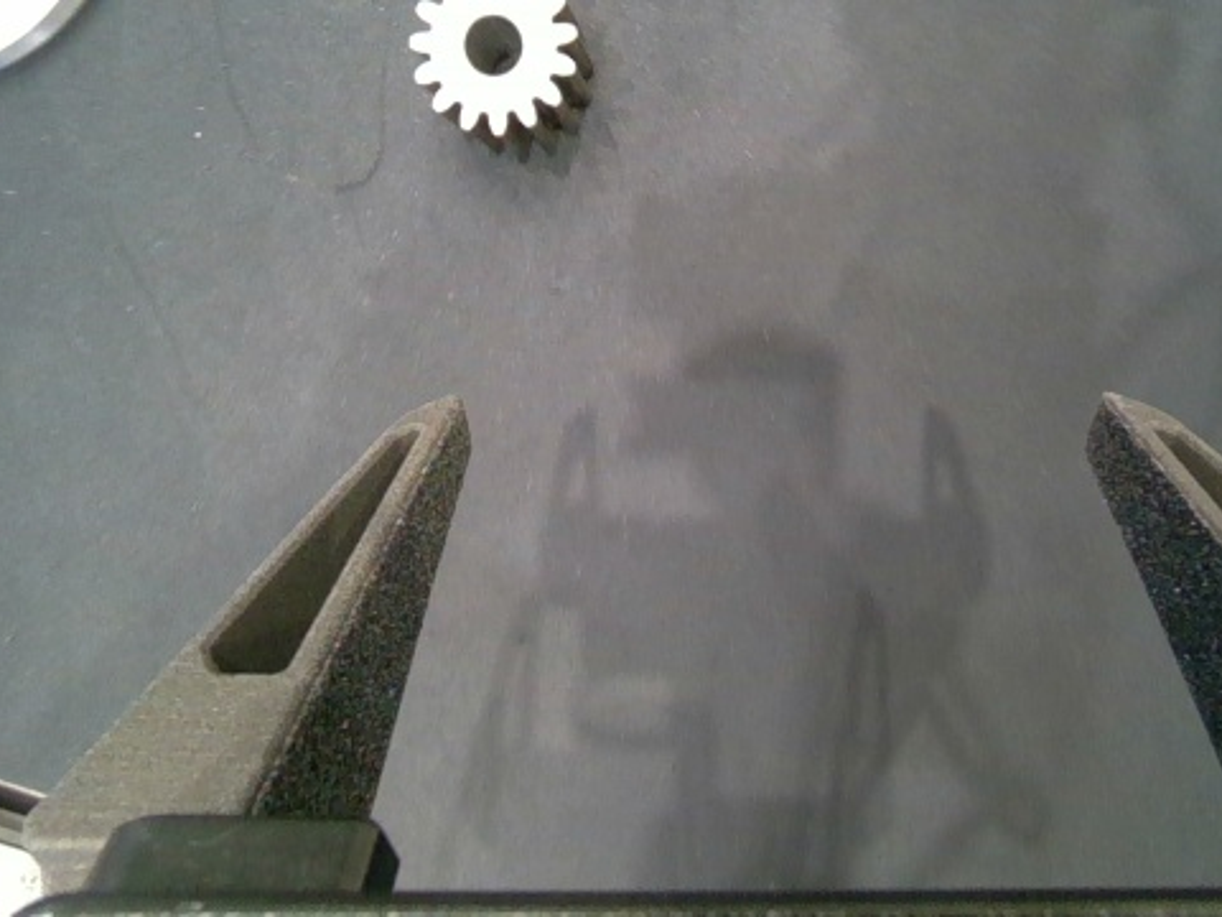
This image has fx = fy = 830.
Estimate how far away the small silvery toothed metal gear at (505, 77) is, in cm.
21.1
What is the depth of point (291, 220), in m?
0.240
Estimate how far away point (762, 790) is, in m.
0.256
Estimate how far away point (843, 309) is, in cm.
23.6
